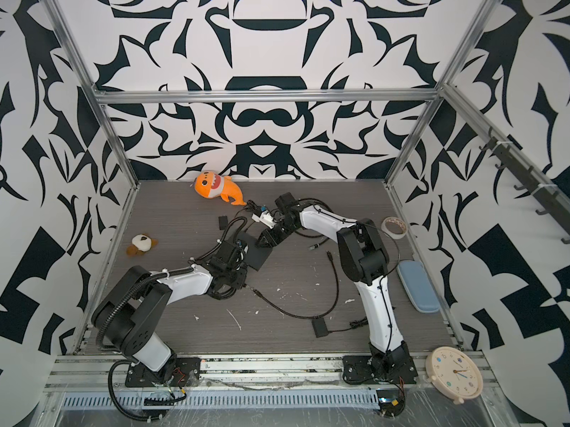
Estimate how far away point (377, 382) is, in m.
0.736
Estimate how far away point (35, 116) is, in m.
0.715
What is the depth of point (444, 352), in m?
0.762
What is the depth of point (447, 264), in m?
0.925
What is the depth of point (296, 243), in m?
1.032
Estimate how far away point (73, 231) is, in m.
0.876
